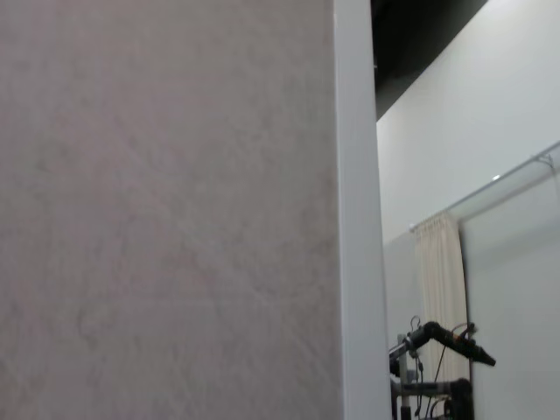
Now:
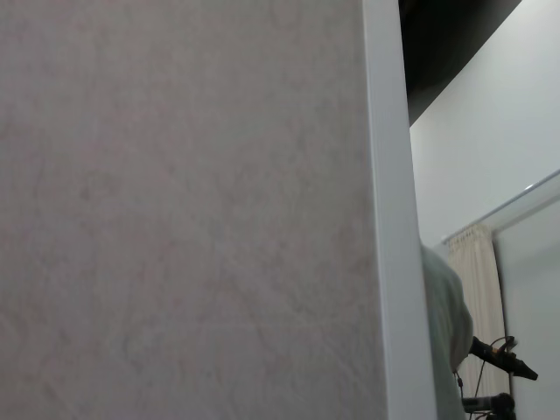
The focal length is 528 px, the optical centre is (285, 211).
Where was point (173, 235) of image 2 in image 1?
[133, 211]
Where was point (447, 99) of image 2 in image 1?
[421, 88]
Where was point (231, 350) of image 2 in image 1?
[189, 327]
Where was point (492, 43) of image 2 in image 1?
[466, 34]
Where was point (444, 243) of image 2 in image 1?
[411, 231]
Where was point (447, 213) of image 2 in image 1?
[416, 201]
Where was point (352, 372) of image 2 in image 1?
[309, 351]
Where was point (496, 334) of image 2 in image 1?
[458, 321]
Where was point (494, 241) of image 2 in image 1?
[460, 230]
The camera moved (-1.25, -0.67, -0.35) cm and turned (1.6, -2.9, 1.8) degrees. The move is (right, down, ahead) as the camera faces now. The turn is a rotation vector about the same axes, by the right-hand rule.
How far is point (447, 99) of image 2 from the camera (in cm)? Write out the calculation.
Same point in image 1: (421, 88)
Lens distortion: small
Without the rotation = (421, 88) rotated by (-1.6, 2.9, -1.8) degrees = (445, 97)
Parallax in x = 445 - 447 = -2 px, too small to triangulate
Depth ≈ 470.8 cm
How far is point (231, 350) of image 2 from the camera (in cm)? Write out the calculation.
Same point in image 1: (189, 327)
Lens distortion: small
Without the rotation = (189, 327) rotated by (-1.6, 2.9, -1.8) degrees = (220, 344)
Parallax in x = 220 - 231 = -11 px
Pixels from centre = 220 - 285 = -65 px
Depth = (focal length × move right - pixels from centre × move ahead) / parallax = (528 × (-1.25) - (-65) × (-0.35)) / (-11) = (-660 - 22.75) / (-11) = -682.75 / (-11) = 62.1 cm
